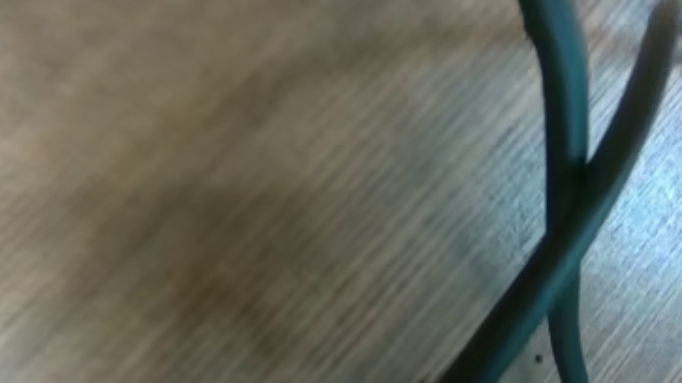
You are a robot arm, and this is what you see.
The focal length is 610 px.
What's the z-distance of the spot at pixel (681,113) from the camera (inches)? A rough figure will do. That's 7 inches.
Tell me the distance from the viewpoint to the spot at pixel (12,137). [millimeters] Depth: 114 millimeters.
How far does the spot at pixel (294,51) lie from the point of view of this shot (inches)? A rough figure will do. It's roughly 5 inches from the lens.
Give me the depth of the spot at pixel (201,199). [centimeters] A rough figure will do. Looks like 13 centimeters.
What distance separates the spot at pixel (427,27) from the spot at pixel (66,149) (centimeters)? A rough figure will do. About 9 centimeters apart.
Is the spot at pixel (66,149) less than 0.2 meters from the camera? yes
